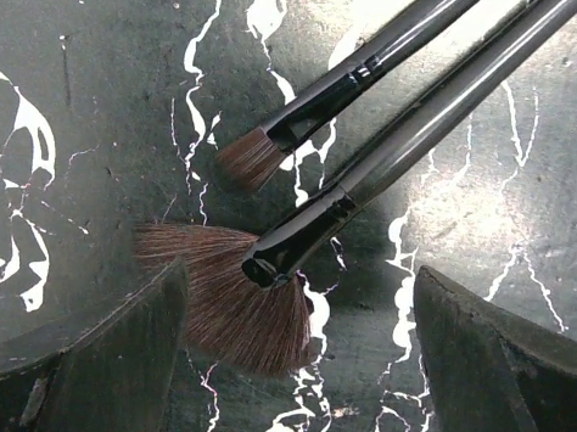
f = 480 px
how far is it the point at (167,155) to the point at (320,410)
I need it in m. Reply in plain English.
Around 0.116 m, point to point.
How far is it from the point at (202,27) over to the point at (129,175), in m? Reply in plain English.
Straight line: 0.055 m.
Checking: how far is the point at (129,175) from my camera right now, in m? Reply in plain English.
Its depth is about 0.164 m.
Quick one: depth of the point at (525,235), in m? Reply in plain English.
Depth: 0.166 m.
